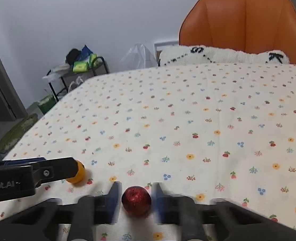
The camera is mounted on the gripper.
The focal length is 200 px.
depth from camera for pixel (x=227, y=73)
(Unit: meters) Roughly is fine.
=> 0.34 m
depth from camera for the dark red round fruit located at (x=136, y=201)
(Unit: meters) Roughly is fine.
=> 0.13 m
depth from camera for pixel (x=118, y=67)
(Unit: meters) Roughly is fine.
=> 1.85 m
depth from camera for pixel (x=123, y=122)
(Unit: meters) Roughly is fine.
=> 0.28 m
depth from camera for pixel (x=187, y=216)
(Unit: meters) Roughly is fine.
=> 0.07 m
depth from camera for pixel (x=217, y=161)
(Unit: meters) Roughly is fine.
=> 0.18 m
